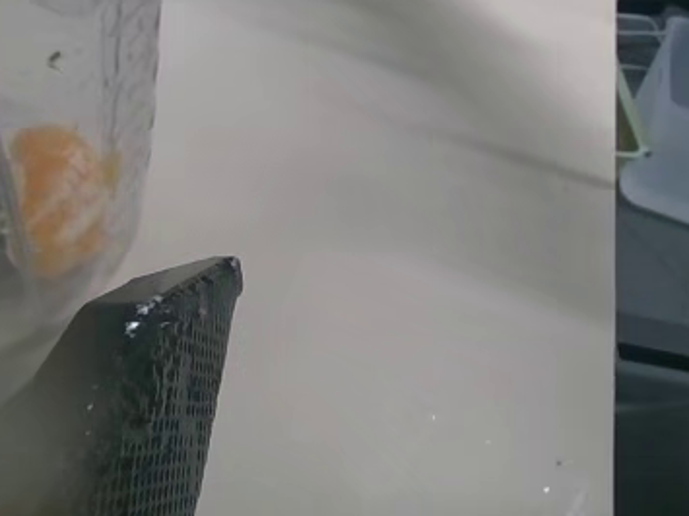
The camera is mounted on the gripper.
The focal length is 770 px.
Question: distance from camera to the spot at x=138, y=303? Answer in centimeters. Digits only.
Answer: 8

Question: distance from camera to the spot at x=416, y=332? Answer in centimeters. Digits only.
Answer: 29

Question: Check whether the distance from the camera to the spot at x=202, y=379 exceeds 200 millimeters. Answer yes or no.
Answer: No

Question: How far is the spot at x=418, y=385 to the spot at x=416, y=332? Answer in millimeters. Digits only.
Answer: 22

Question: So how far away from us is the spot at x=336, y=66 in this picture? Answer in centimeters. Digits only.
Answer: 37

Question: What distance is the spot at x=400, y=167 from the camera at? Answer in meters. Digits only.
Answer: 0.33

